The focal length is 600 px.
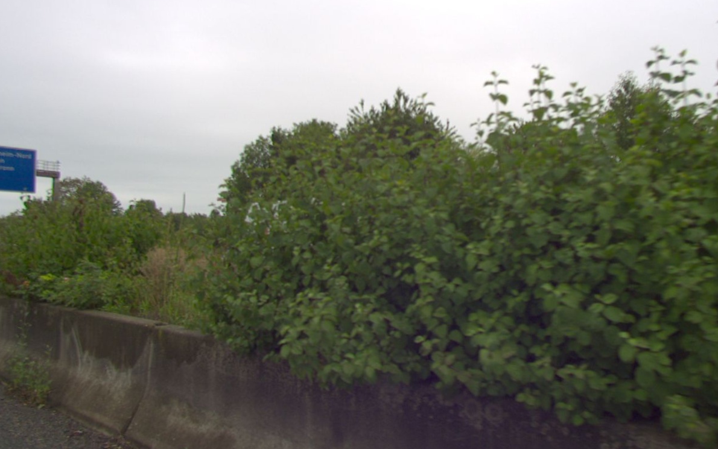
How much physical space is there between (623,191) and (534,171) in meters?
0.59

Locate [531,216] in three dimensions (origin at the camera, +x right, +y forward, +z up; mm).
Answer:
(783, 2662, 34)

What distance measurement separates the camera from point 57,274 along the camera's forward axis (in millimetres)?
6615

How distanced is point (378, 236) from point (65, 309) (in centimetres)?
381

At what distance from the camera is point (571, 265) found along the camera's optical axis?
7.27 feet

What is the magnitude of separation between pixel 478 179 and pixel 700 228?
111cm

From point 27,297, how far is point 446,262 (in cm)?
525

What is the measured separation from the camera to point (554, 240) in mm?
2364

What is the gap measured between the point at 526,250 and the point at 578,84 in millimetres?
788

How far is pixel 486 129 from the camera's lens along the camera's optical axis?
3.18m

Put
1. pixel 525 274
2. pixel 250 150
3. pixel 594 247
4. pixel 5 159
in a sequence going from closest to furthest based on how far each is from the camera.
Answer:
pixel 594 247, pixel 525 274, pixel 250 150, pixel 5 159

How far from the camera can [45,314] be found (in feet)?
19.5

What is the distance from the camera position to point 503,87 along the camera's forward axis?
2.77m

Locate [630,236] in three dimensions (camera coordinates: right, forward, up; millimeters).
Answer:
(982, 2104, -43)

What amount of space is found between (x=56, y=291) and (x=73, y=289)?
274 millimetres

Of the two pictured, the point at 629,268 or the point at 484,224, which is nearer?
the point at 629,268

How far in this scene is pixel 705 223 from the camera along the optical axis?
1.88 metres

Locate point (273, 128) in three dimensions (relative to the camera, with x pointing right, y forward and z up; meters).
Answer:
(-7.40, 53.64, 8.22)

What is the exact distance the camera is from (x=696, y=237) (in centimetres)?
190

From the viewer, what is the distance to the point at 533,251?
2.33m

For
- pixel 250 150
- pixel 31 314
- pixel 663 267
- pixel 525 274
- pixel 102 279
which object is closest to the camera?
pixel 663 267

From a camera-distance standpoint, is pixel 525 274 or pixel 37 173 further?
pixel 37 173

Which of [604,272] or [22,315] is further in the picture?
[22,315]
